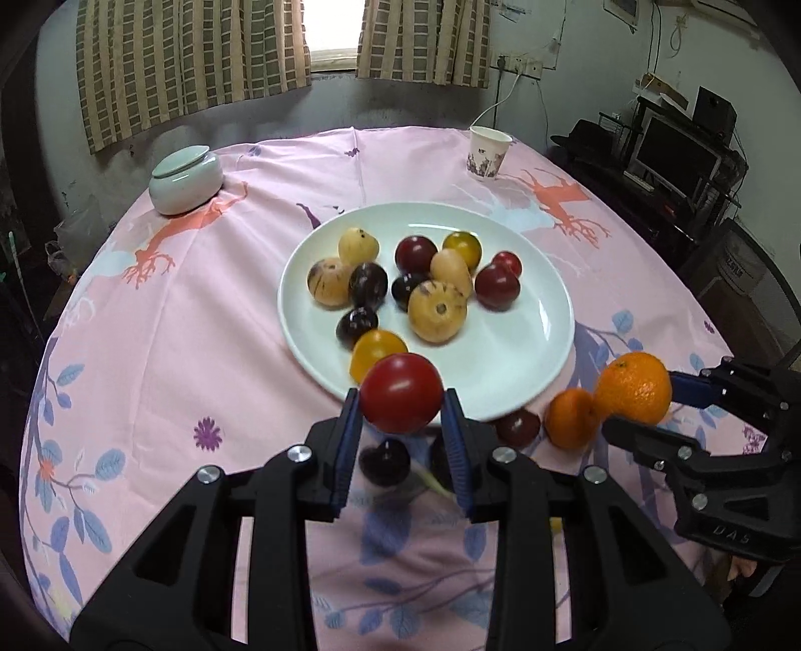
Input: In the picture, if the white jar at (x=187, y=177) slid a little to the left, would the sideways gap between the white jar at (x=187, y=177) and the paper cup at (x=488, y=143) widen?
A) no
B) yes
Output: B
Input: If a pan meant to centre the white jar at (x=187, y=177) went the wrong way, which edge of the view would the white jar at (x=187, y=177) drift toward, right or left?
A) right
B) left
Output: B
Input: Pulled directly away from the camera, would the paper cup at (x=488, y=143) lead the way ahead of the red tomato at (x=401, y=392)?
A) yes
B) no
Output: A
